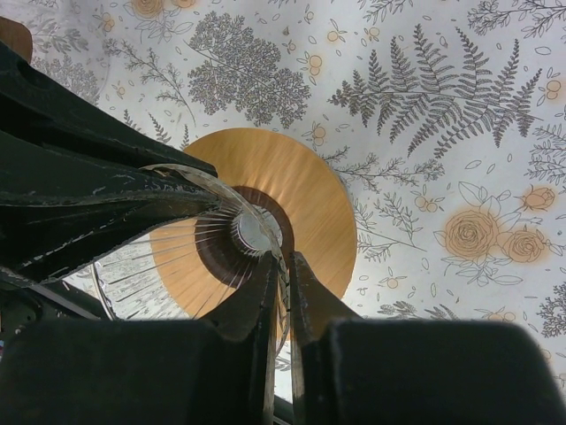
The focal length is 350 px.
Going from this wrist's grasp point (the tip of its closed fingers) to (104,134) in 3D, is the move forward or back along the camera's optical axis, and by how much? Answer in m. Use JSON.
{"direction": "back", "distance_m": 0.033}

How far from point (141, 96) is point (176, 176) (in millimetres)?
257

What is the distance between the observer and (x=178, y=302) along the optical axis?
204 mm

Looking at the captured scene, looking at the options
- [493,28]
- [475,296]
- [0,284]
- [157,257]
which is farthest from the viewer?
[475,296]

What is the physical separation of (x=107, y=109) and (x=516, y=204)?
0.40 metres

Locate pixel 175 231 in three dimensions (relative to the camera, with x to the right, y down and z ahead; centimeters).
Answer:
(-6.4, 0.9, 19.9)

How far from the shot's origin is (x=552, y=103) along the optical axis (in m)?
0.26

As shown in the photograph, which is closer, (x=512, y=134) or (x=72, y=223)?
(x=72, y=223)

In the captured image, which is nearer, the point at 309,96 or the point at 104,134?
the point at 104,134

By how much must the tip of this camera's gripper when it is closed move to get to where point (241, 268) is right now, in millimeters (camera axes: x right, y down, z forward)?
(-24, 11, 53)

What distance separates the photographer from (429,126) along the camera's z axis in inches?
11.09

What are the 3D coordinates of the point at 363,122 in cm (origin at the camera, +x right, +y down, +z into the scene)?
(6.6, -8.0, 29.5)

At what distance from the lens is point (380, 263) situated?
312 millimetres

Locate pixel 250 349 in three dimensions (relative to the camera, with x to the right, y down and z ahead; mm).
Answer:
(-6, 24, 62)

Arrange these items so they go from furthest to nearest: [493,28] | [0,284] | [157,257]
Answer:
1. [493,28]
2. [157,257]
3. [0,284]

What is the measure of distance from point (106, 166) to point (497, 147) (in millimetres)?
279

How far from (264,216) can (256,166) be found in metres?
0.03

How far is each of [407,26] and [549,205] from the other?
0.18 metres

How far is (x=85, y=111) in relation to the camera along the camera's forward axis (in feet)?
0.37

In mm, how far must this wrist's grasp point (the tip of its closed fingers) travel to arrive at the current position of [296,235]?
31

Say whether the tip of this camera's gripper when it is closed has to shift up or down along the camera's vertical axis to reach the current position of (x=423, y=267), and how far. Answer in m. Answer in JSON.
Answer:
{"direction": "down", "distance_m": 0.026}

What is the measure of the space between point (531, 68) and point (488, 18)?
4.9 centimetres

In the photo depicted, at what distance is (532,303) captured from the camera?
284 mm

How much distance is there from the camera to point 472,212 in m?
0.28

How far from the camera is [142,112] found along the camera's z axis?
0.35 meters

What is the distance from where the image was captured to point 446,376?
3.0 centimetres

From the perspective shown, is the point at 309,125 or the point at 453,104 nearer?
the point at 453,104
